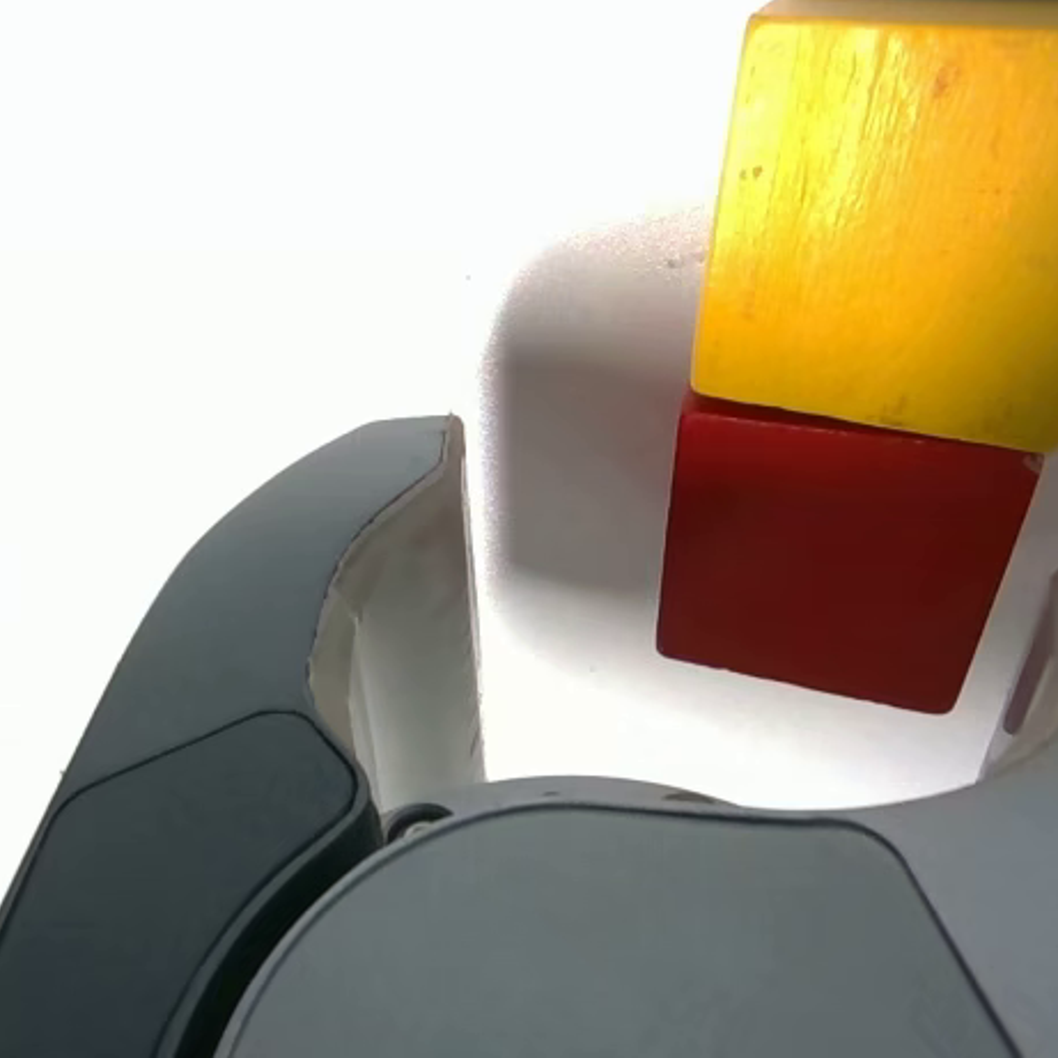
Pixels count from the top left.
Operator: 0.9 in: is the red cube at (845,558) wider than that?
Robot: yes
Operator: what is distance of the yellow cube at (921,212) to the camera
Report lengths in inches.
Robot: 4
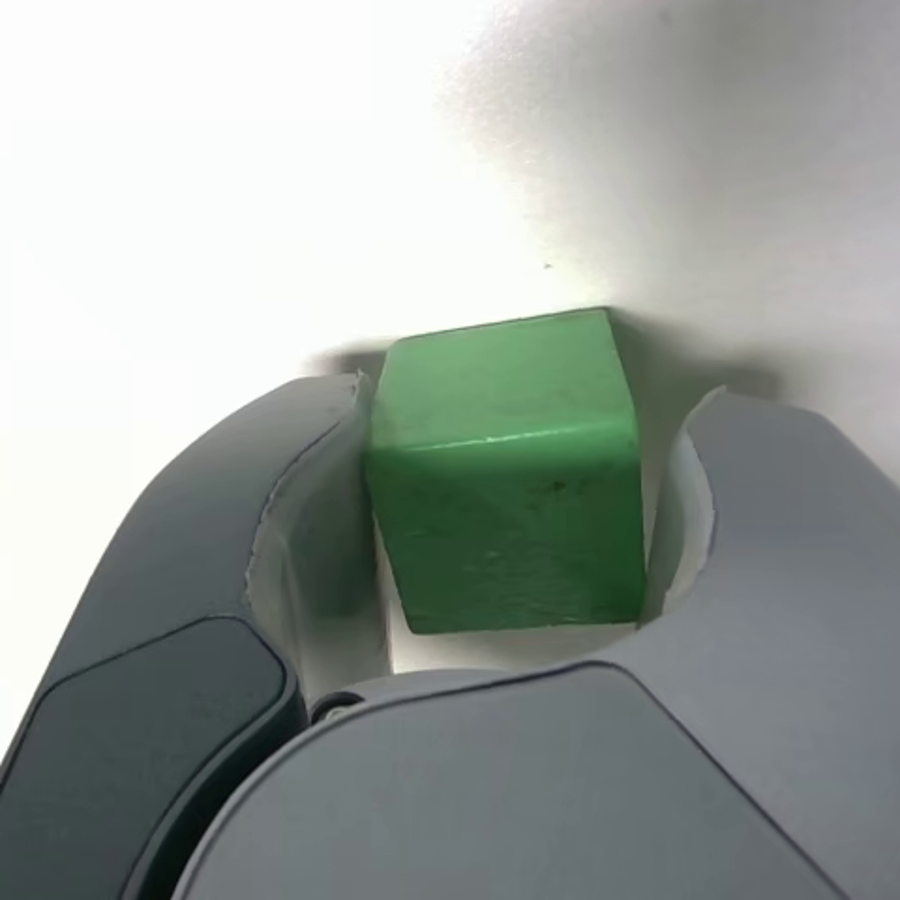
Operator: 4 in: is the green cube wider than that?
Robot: no
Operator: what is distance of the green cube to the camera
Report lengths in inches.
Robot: 4
